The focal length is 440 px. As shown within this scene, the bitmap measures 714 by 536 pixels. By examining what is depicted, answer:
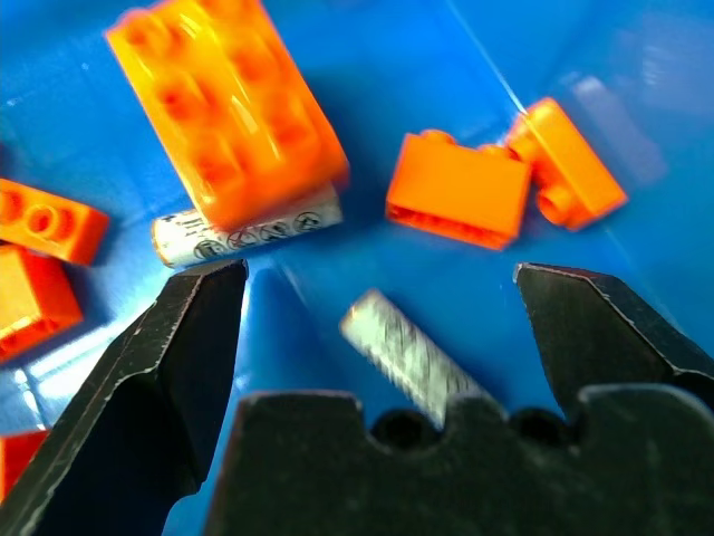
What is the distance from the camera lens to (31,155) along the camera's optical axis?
5.08 inches

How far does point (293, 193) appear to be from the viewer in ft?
0.31

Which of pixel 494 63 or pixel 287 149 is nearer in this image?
pixel 287 149

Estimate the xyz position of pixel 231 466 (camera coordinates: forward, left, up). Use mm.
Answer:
(46, 13, -21)

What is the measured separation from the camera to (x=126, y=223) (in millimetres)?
125

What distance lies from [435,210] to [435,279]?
0.82 inches

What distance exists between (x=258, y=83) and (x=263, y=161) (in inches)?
0.65

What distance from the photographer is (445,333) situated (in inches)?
4.56

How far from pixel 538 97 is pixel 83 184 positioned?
136 mm

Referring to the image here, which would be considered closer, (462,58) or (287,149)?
(287,149)

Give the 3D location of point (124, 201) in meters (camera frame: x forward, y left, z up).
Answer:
(0.126, 0.065, 0.019)

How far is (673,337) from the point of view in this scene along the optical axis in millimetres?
67

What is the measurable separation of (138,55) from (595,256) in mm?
122

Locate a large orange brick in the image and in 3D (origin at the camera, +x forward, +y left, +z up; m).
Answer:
[229, 106], at (0.089, 0.025, 0.033)

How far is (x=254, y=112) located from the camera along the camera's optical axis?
88 millimetres

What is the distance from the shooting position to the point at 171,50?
0.296 feet

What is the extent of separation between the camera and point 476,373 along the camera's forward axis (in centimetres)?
11.4

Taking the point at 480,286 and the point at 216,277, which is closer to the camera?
the point at 216,277
